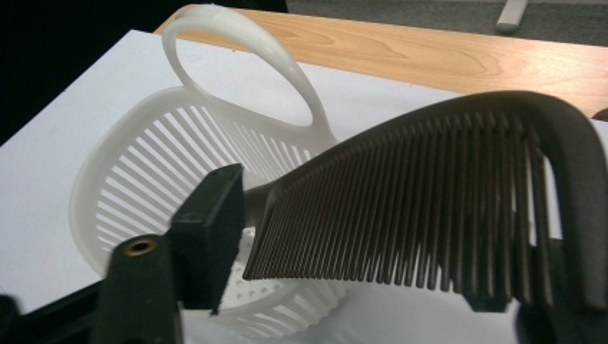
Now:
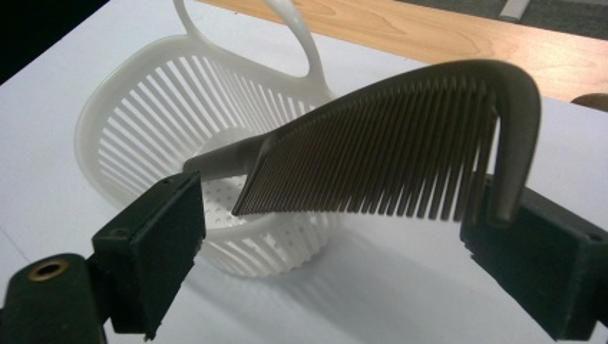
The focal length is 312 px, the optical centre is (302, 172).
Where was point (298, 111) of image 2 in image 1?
[304, 158]
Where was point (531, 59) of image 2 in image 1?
[543, 74]
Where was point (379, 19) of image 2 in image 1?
[378, 45]
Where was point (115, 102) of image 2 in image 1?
[113, 160]
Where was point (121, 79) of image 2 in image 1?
[118, 137]
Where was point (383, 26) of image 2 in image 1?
[384, 52]
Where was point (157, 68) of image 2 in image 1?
[155, 121]
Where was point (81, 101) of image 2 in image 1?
[85, 150]
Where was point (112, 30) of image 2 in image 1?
[114, 77]
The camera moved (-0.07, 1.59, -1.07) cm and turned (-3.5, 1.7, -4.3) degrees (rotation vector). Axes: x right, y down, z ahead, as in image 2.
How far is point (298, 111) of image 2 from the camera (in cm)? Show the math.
In image 1: (304, 158)
Lens distortion: small
Corrected for the turn = (304, 158) rotated by (3.5, -1.7, 4.3) degrees = (297, 139)
Parallax in y = 139 - 111 = 28 px
Pixels from centre = 139 - 172 = -33 px
Depth = (focal length * move down - pixels from centre * move ahead) / parallax = (312 * 1.59 - (-33) * (-1.07)) / 28 = (496.08 - 35.31) / 28 = 460.77 / 28 = 16.5 cm
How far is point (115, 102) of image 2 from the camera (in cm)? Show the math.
In image 1: (113, 160)
Lens distortion: small
Corrected for the turn = (113, 160) rotated by (3.5, -1.7, 4.3) degrees = (101, 126)
Parallax in y = 126 - 102 = 24 px
Pixels from centre = 126 - 172 = -46 px
Depth = (focal length * move down - pixels from centre * move ahead) / parallax = (312 * 1.59 - (-46) * (-1.07)) / 24 = (496.08 - 49.22) / 24 = 446.86 / 24 = 18.6 cm
